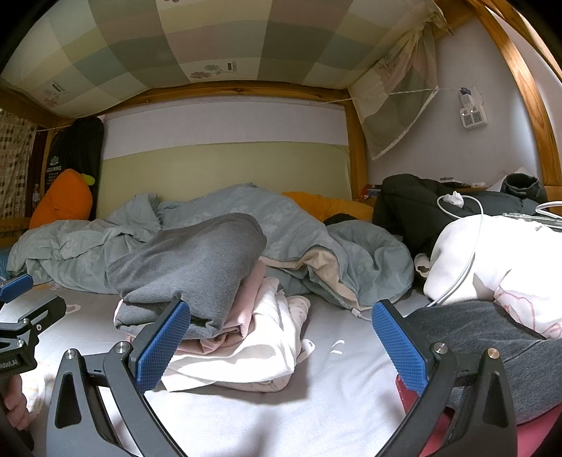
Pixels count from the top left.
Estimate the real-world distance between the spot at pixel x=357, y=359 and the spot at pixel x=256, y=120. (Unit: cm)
112.0 centimetres

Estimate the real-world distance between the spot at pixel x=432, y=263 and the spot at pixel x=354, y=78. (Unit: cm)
102.3 centimetres

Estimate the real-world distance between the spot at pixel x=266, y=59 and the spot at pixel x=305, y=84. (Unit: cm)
34.4 centimetres

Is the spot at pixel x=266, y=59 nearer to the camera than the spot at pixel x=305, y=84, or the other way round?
the spot at pixel x=266, y=59

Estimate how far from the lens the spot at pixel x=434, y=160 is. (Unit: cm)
60.9 centimetres

